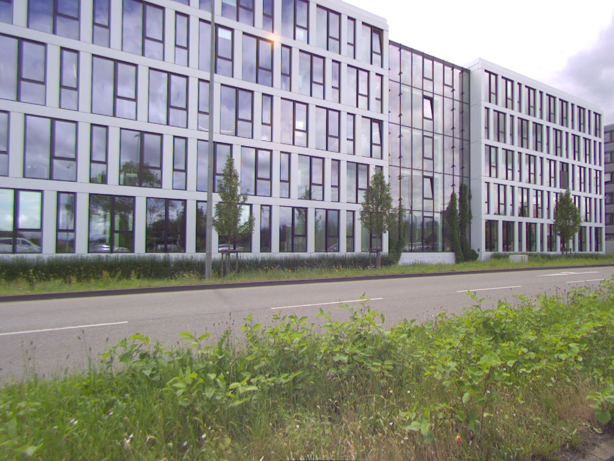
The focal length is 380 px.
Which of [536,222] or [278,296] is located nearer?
[278,296]

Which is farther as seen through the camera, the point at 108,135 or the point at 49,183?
the point at 108,135

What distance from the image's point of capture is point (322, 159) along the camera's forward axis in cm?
2703

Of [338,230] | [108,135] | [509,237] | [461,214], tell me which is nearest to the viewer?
[108,135]

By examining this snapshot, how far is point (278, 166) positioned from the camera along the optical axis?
25.3 meters

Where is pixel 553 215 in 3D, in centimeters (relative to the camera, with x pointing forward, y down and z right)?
(3395, -134, 2274)

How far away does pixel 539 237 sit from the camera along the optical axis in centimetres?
4077

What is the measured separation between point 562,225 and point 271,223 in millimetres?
26072

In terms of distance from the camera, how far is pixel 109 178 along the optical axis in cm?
2051

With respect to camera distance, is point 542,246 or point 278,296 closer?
point 278,296

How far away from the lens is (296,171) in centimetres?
2588

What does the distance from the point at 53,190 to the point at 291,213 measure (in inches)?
522

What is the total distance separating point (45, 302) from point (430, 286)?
953 cm

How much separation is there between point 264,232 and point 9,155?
13.4 m

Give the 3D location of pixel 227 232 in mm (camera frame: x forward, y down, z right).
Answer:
(19150, 101, -3986)

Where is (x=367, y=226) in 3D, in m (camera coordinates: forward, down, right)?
(23.47, -0.26, 3.79)

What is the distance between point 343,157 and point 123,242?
15553 mm

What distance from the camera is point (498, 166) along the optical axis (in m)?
37.0

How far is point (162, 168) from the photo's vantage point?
71.4 feet

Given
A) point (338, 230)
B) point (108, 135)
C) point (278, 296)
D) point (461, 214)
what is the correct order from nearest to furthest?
1. point (278, 296)
2. point (108, 135)
3. point (338, 230)
4. point (461, 214)

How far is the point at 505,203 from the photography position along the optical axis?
37.5 metres

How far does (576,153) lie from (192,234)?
46.6 meters

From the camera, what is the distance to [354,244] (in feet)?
92.5
